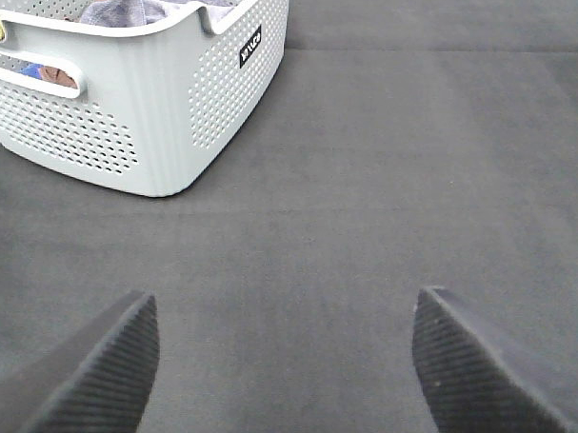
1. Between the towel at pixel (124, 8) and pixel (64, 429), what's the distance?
21.0 in
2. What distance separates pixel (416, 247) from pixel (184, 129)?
9.9 in
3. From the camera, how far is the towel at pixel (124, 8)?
20.2 in
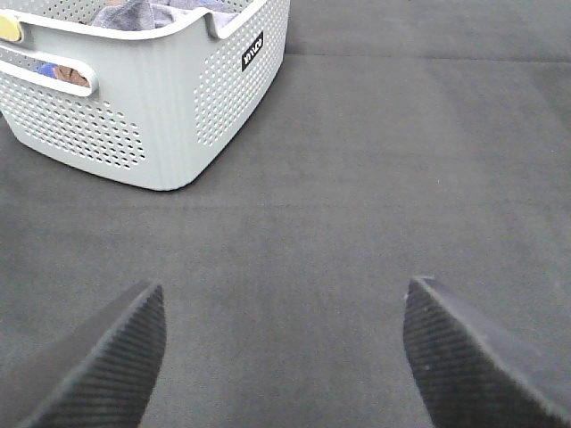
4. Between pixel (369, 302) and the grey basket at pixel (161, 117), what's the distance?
10.1 in
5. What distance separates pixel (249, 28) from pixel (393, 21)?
16.8 in
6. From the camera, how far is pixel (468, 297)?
16.7 in
